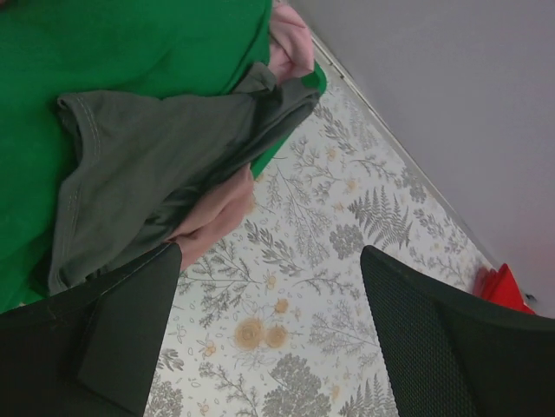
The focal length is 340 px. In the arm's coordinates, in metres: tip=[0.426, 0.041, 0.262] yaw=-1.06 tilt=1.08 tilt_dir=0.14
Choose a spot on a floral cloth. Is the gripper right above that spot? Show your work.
Floral cloth: pixel (270, 334)
Spot straight below the gripper: (135, 245)
Gap right in the picture ~ 0.168 m
Gap up in the picture ~ -0.111 m
Picture right, in the arm's axes = (cos(yaw), sin(yaw)) = (cos(-1.06), sin(-1.06)) = (0.489, -0.872)
Picture up, in the arm's axes = (-sin(yaw), cos(yaw)) = (0.872, 0.489)
Move = gap right * picture right + gap up * picture up = 0.168 * (0.489, -0.872) + (-0.111) * (0.872, 0.489) = (-0.015, -0.201) m
Goal = tip + move = (0.426, 0.041) + (-0.015, -0.201) = (0.411, -0.160) m
Length of the move = sqrt((-0.015)**2 + (-0.201)**2) = 0.202 m
Lined up (within 0.02 m)? 0.202 >= 0.02, so no
